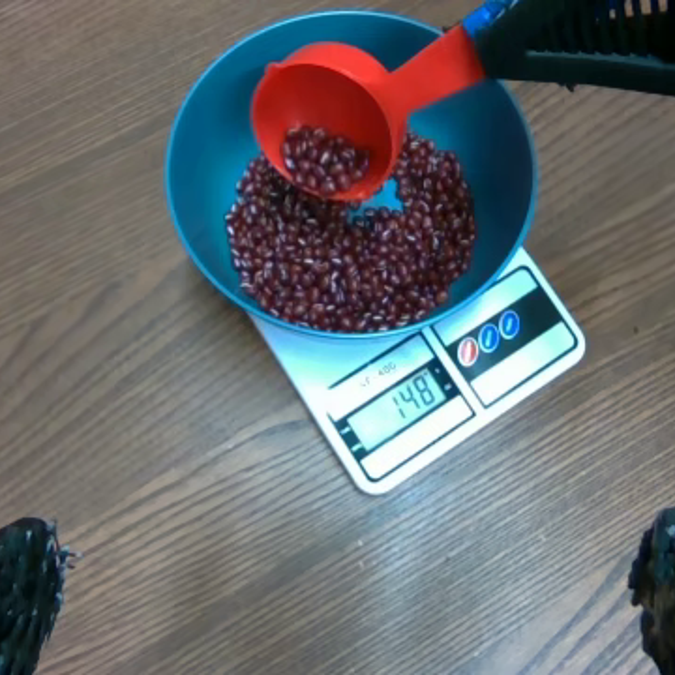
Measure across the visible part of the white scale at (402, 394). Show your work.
Real size ≈ 15.1 cm
Edge pixels: (311, 412), (535, 268)
Size in the image = √((535 − 311)² + (412 − 268)²) = 266 px
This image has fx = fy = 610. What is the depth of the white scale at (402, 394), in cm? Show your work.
Distance = focal length × real size / size in the image = 610 × 15.1 / 266 = 34.6 cm
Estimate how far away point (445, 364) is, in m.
0.335
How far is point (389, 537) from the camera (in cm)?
32.7
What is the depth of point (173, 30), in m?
0.421
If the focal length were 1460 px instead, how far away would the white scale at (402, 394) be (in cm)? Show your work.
Distance = focal length × real size / size in the image = 1460 × 15.1 / 266 = 82.9 cm
